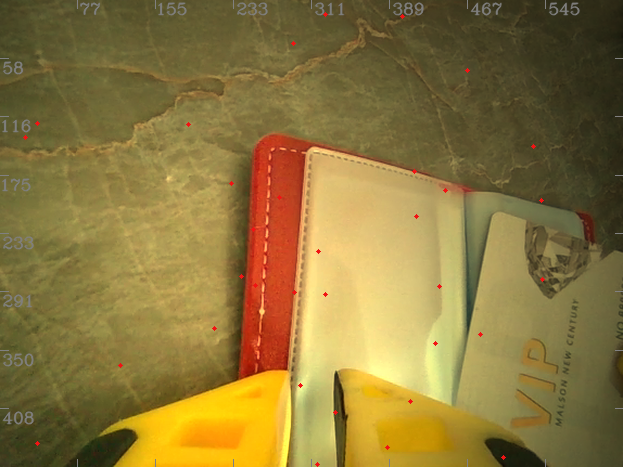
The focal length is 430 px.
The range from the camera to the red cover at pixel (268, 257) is 0.094 m.
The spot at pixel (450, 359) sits 0.120 m from the camera.
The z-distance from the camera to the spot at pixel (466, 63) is 0.159 m.
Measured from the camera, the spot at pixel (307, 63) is 0.117 m away.
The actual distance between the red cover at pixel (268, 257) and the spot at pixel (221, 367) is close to 0.026 m.
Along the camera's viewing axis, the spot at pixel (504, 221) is 0.133 m out.
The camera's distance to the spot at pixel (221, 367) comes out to 0.092 m.
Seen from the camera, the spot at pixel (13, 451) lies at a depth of 0.070 m.
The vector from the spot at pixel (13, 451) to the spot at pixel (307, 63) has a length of 0.108 m.
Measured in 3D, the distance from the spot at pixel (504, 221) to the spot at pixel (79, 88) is 0.120 m.
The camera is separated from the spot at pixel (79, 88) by 0.083 m.
